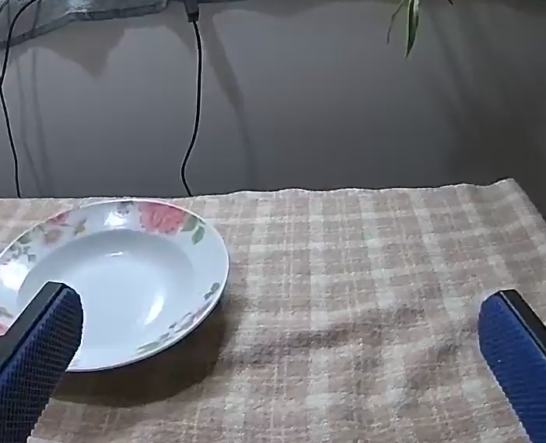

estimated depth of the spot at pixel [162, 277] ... 0.34 m
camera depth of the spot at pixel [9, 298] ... 0.30 m
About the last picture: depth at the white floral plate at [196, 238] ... 0.35 m
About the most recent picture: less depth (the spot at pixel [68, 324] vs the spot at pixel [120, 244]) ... the spot at pixel [68, 324]
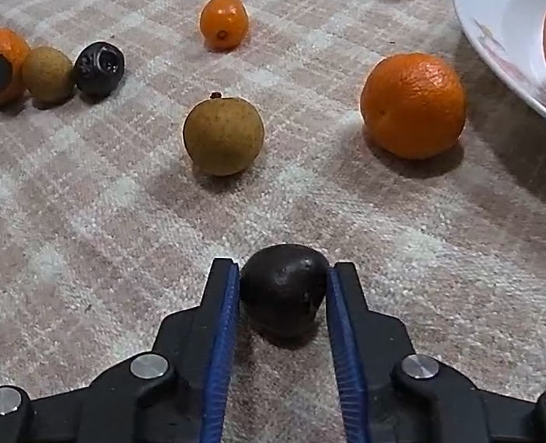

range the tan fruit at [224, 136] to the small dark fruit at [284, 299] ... 0.06 m
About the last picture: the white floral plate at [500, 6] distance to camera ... 0.18 m
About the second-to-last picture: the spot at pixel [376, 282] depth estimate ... 0.34 m
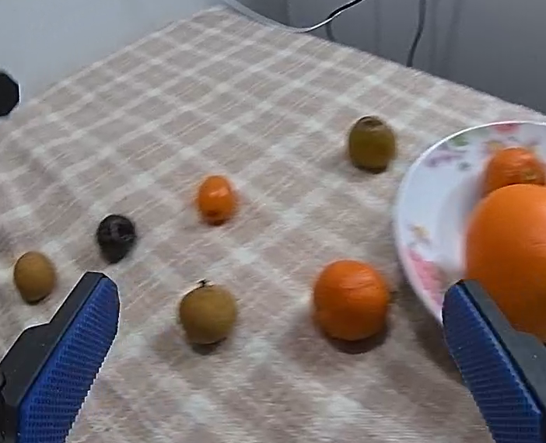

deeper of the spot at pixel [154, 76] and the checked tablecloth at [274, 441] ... the spot at pixel [154, 76]
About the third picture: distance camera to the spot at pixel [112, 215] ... 0.27 m
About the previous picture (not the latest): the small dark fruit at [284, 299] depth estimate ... 0.12 m
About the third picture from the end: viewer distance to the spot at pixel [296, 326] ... 0.31 m
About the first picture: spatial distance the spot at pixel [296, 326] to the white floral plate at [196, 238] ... 0.10 m
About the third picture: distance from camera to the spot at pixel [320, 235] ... 0.27 m
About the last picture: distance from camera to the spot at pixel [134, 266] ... 0.26 m
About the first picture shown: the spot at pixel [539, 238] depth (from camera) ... 0.36 m
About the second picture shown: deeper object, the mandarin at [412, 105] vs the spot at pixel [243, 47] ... the spot at pixel [243, 47]
